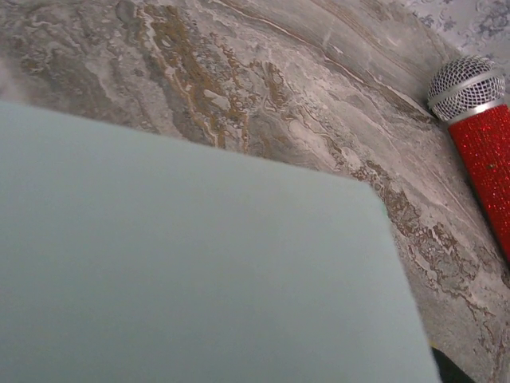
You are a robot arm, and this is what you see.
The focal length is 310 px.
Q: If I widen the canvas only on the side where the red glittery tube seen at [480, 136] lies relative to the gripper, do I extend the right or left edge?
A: right
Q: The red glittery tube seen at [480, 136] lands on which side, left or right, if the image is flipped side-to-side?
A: left
